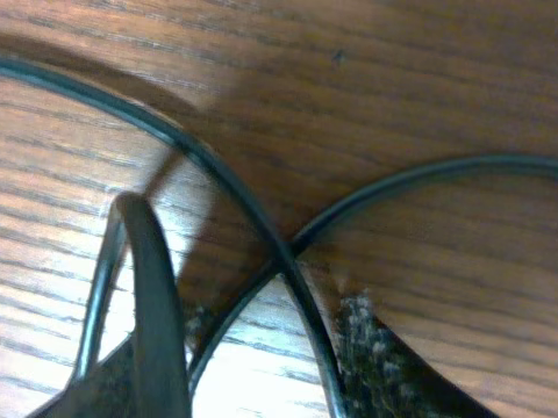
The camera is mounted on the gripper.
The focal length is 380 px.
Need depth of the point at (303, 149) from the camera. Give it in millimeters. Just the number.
88
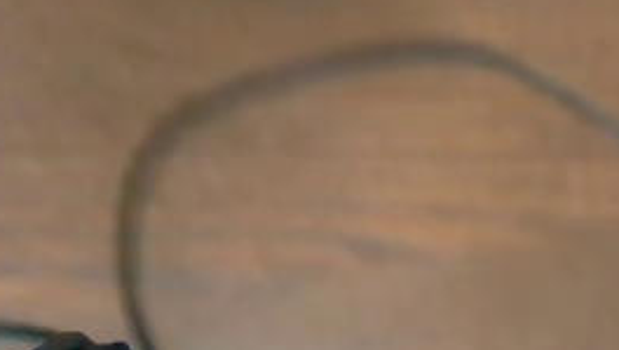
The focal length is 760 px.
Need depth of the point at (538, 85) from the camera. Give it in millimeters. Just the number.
385
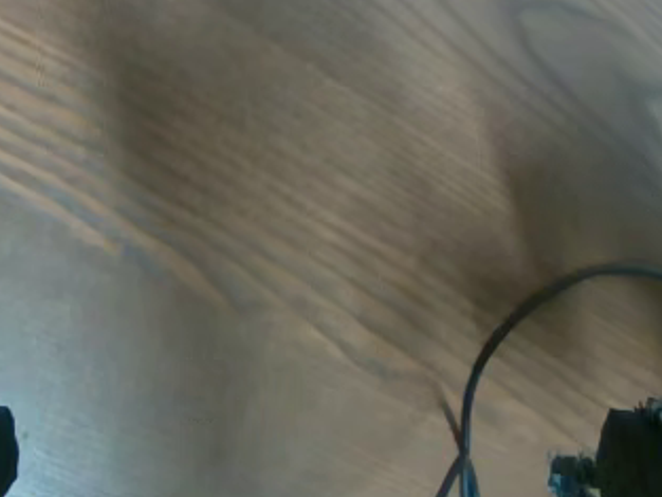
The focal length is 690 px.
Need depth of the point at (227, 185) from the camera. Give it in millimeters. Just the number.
361
